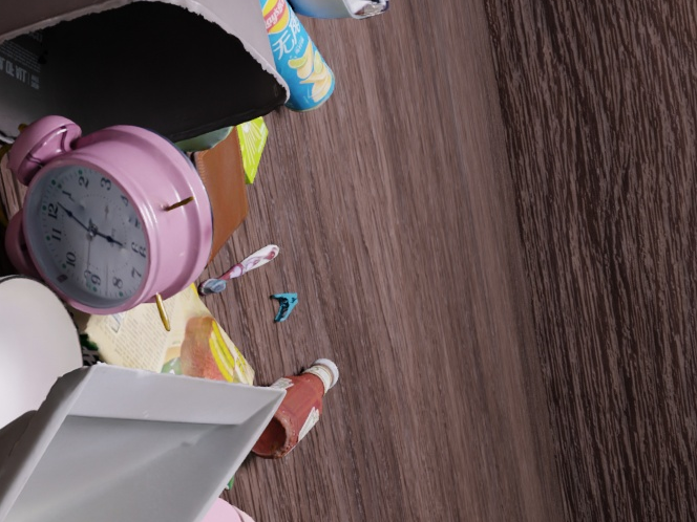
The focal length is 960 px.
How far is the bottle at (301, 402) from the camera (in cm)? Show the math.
Edges: (319, 359), (271, 459)
Real size parallel to the image plane ≈ 11.6 cm
Size in the image = √((319 - 271)² + (459 - 359)²) = 111 px
Depth = focal length · real size / size in the image = 960 · 11.6 / 111 = 100.3 cm
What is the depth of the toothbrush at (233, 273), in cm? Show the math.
Edges: (199, 294), (279, 247)
Real size parallel to the image plane ≈ 9.4 cm
Size in the image = √((279 - 199)² + (294 - 247)²) = 93 px
Depth = focal length · real size / size in the image = 960 · 9.4 / 93 = 97.0 cm
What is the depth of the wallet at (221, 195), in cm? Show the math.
Edges: (235, 128), (208, 262)
Real size parallel to the image plane ≈ 12.8 cm
Size in the image = √((235 - 208)² + (262 - 128)²) = 137 px
Depth = focal length · real size / size in the image = 960 · 12.8 / 137 = 89.7 cm
